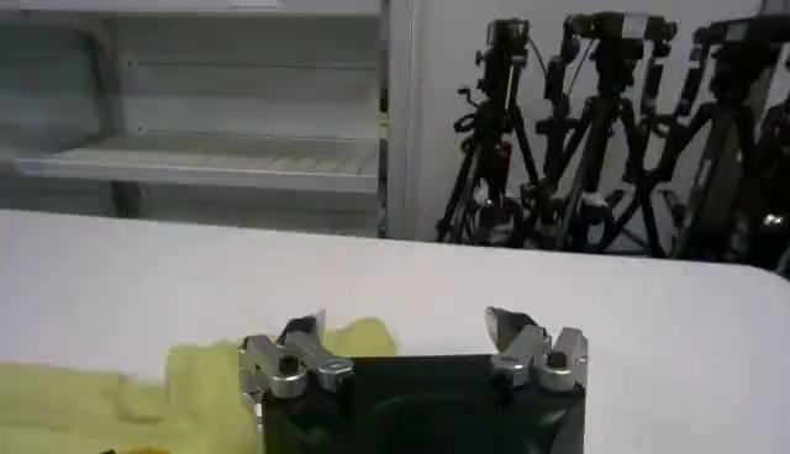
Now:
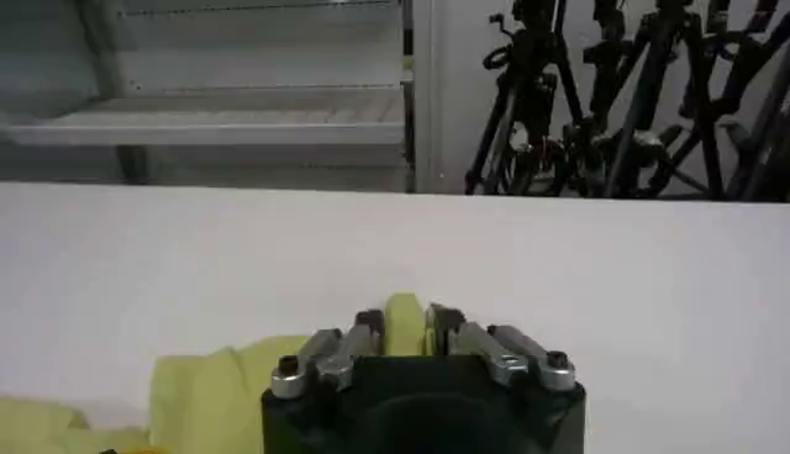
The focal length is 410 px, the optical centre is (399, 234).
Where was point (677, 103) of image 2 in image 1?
[619, 170]
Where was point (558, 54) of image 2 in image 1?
[516, 125]
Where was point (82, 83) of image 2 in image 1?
[86, 121]
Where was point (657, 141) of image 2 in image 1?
[603, 202]
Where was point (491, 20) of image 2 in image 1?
[460, 92]
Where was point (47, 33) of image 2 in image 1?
[62, 77]
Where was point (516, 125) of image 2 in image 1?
[481, 181]
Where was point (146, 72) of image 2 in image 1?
[148, 115]
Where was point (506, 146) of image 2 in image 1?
[470, 200]
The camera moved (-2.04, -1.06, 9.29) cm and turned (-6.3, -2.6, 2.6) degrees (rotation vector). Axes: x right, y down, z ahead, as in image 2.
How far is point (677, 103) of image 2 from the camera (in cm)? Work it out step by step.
Same point in image 1: (619, 170)
Lens distortion: small
Without the rotation = (619, 170) rotated by (6.3, 2.6, -2.6) degrees = (645, 109)
Parallax in x = 645 - 677 = -32 px
Pixels from centre = 645 - 399 = 246 px
Depth = (focal length · move right - pixels from centre · move ahead) / parallax = (410 · (-2.04) - 246 · 9.29) / (-32) = (-836.4 - 2285.34) / (-32) = -3121.74 / (-32) = 97.6 cm
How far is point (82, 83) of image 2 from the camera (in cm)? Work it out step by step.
Same point in image 1: (86, 121)
Lens distortion: small
Without the rotation = (86, 121) rotated by (6.3, 2.6, -2.6) degrees = (99, 90)
Parallax in x = 99 - 82 = 17 px
Pixels from centre = 99 - 399 = -300 px
Depth = (focal length · move right - pixels from centre · move ahead) / parallax = (410 · (-2.04) - (-300) · 9.29) / 17 = (-836.4 - (-2787)) / 17 = 1950.6 / 17 = 114.7 cm
